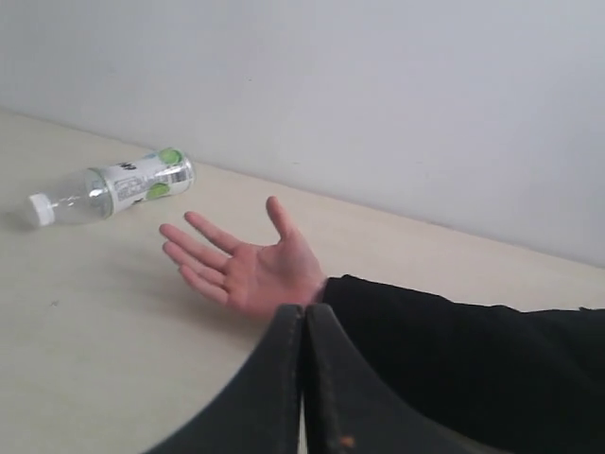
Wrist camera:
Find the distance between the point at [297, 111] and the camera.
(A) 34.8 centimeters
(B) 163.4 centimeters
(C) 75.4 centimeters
C
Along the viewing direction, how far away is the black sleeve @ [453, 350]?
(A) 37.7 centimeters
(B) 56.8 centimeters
A
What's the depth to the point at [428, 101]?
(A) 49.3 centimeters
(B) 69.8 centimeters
B
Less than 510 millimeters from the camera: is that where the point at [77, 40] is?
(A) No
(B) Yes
A
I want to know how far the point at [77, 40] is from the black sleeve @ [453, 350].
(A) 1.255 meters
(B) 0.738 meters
B
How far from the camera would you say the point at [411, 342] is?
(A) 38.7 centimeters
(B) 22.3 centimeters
A
